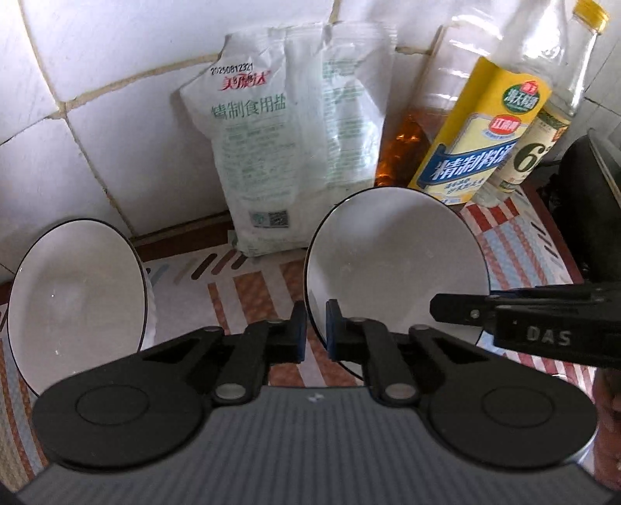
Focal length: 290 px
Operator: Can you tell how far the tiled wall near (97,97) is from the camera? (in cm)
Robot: I'd estimate 10.1cm.
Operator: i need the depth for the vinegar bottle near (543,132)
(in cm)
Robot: Maybe 17.1cm.
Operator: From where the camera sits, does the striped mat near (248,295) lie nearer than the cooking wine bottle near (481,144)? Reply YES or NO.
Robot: NO
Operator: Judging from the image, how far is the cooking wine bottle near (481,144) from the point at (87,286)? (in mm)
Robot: Approximately 279mm.
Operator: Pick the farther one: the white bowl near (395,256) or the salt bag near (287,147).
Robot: The more distant is the white bowl.
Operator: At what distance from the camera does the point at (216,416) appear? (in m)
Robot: About 0.050m.
